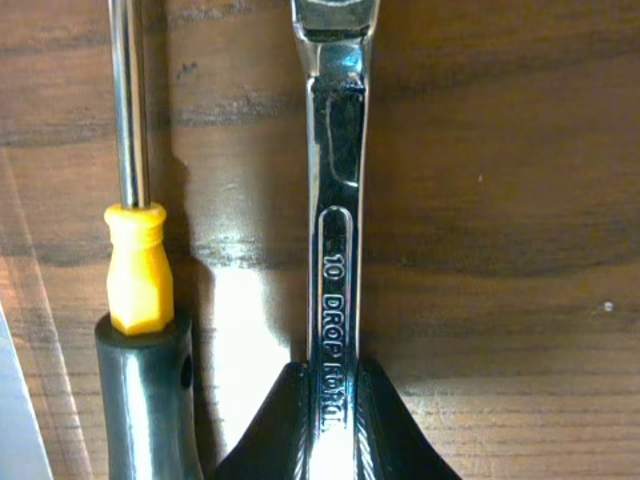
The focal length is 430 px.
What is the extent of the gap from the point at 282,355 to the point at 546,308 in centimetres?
5.6

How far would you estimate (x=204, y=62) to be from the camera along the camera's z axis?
0.077m

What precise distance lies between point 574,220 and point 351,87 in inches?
1.89

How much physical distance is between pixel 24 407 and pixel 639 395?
14.5cm

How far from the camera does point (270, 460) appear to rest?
56 mm

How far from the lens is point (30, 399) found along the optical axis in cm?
10.9

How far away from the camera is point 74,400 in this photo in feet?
0.354

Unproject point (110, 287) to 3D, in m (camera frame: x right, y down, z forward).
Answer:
(-0.039, 0.009, 0.080)

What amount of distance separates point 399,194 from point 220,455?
7.9 cm

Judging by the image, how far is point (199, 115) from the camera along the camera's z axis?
0.264 feet

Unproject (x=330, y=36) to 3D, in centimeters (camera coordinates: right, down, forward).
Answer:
(0.2, -3.3, 7.0)

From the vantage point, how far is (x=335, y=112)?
0.244ft

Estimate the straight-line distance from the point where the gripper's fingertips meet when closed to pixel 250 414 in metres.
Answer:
0.020

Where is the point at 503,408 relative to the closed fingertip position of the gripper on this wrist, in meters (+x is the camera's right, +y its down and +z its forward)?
(0.040, 0.003, 0.000)

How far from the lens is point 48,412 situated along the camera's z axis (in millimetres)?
110

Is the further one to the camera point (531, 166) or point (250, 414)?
point (250, 414)

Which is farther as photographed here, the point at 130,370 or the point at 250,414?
the point at 250,414

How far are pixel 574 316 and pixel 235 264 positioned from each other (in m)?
0.070

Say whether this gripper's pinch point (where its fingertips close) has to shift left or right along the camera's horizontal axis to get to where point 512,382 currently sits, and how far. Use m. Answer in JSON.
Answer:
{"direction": "right", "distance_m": 0.041}

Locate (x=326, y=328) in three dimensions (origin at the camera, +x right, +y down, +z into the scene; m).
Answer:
(0.001, 0.018, 0.087)

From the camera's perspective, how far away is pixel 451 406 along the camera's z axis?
9.6cm

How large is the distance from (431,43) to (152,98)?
0.167 feet

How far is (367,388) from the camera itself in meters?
0.078

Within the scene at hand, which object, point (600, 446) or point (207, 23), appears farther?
point (600, 446)
